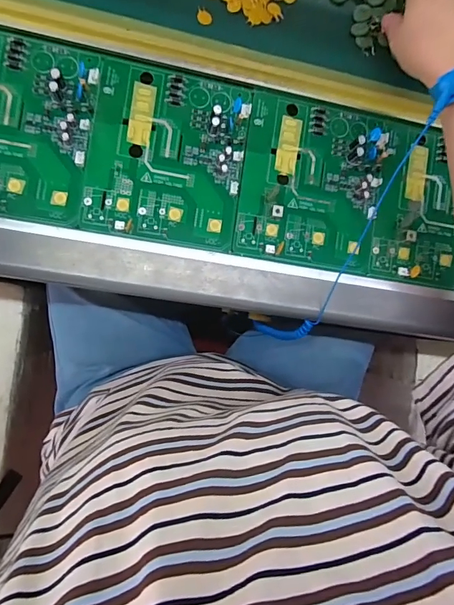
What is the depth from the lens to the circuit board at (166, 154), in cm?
36.8
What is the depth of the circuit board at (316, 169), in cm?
39.1
